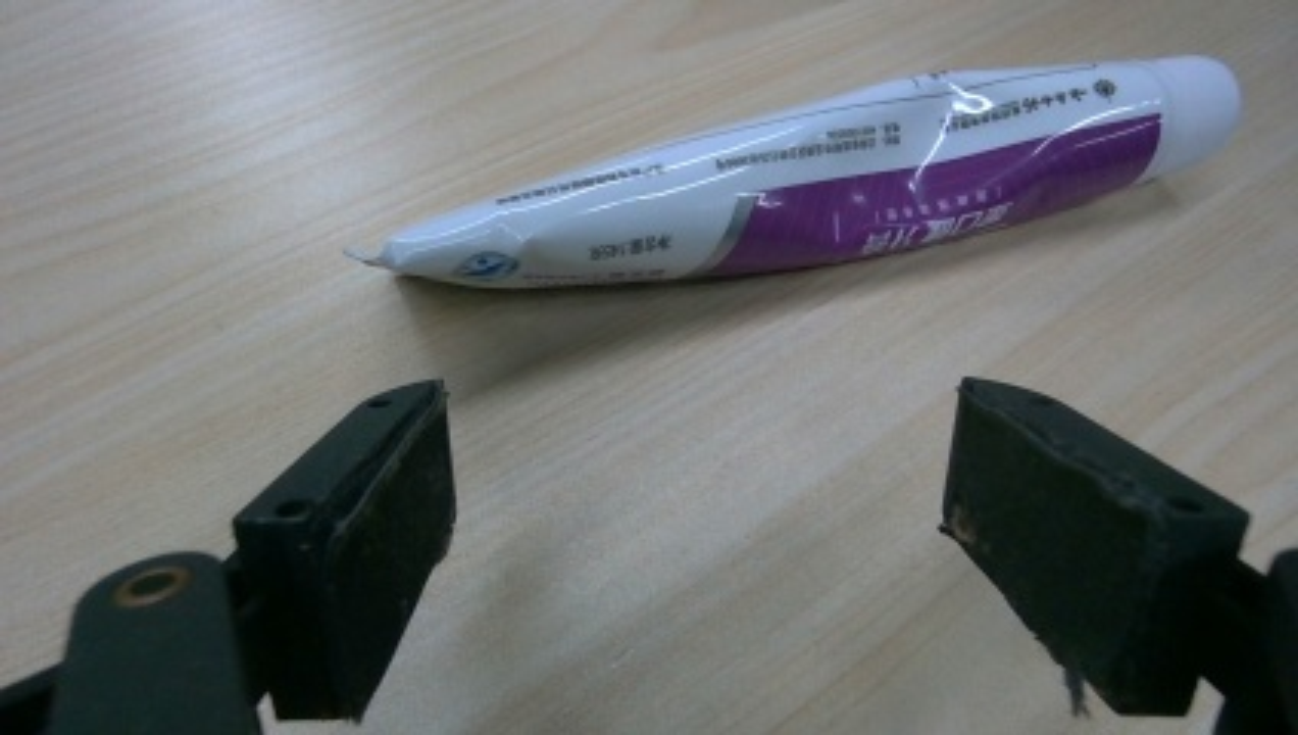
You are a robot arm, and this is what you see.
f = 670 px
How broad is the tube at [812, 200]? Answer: About 0.033 m, judging by the image.
